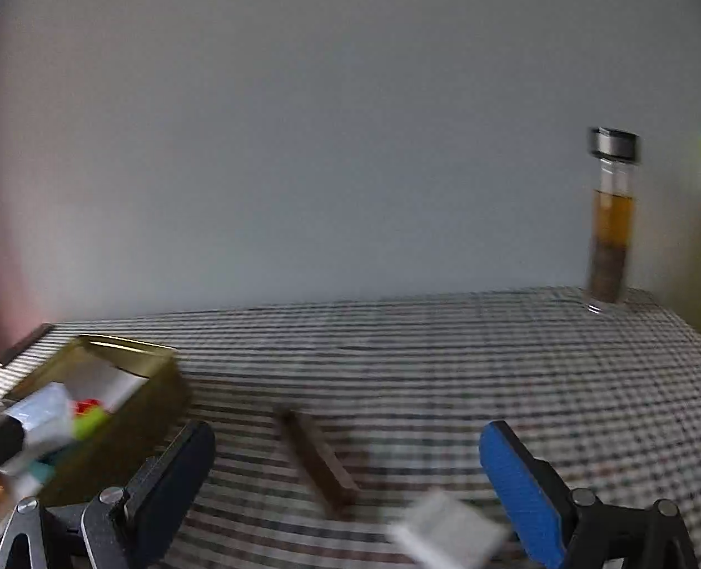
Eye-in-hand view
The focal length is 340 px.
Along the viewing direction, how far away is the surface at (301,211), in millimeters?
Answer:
396
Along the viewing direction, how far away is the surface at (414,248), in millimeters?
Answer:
385
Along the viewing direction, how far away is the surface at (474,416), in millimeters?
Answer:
202
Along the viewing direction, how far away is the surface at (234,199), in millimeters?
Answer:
405
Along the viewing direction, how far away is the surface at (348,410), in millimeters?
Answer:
228
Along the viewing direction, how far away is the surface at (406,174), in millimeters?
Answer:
354
